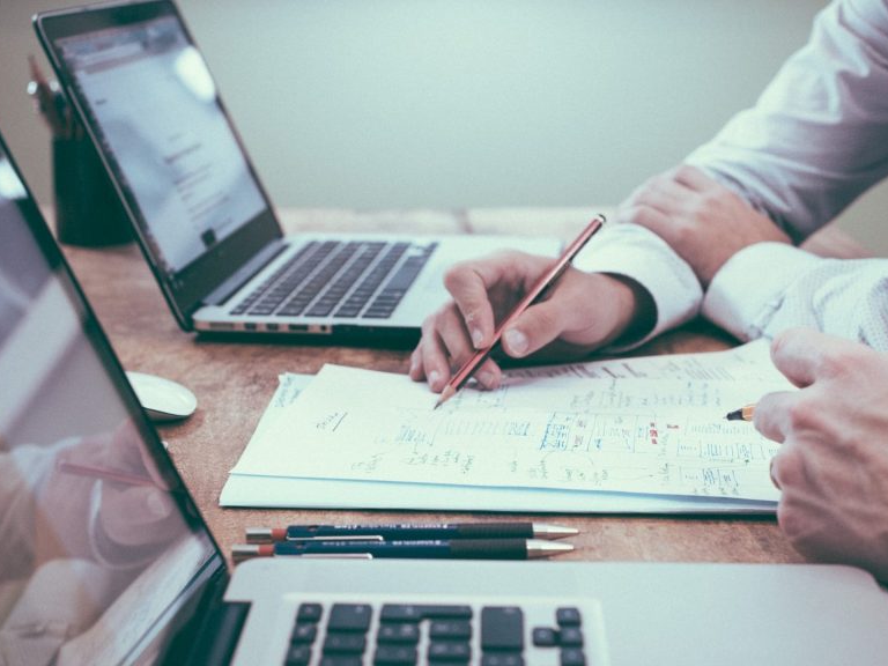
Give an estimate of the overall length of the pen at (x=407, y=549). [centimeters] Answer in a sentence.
The maximum extent of the pen at (x=407, y=549) is roughly 14.2 cm.

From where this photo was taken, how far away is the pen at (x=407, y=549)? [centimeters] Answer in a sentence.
From the lens, the pen at (x=407, y=549) is about 50.7 cm away.

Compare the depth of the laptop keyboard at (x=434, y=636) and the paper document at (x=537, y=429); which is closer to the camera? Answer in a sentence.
Of the paper document at (x=537, y=429) and the laptop keyboard at (x=434, y=636), the one nearer the lens is the laptop keyboard.

